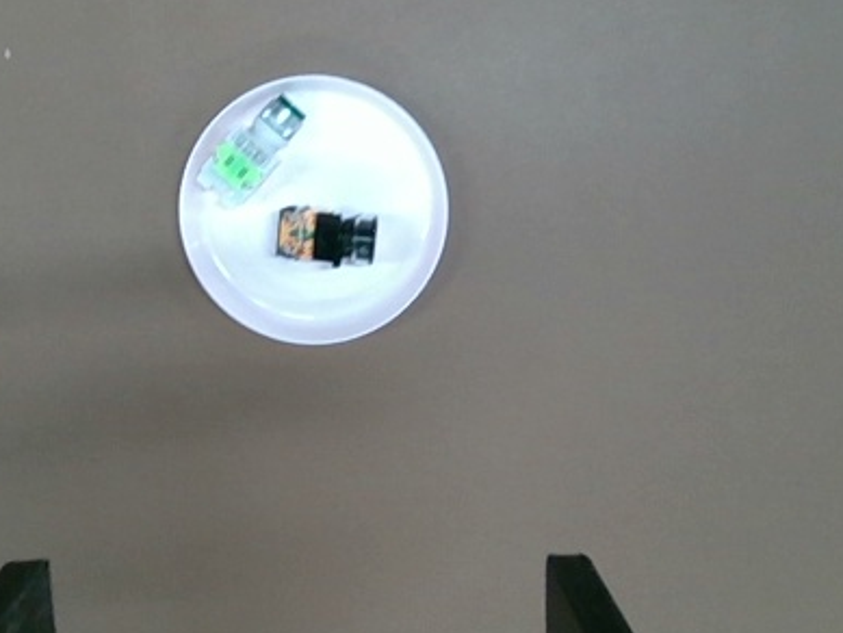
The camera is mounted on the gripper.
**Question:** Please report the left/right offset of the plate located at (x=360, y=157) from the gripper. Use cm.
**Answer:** 2.0 centimeters right

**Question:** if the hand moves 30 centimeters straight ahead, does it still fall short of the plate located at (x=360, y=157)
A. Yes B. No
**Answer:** A

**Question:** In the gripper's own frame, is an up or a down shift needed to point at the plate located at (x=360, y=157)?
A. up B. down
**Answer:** A

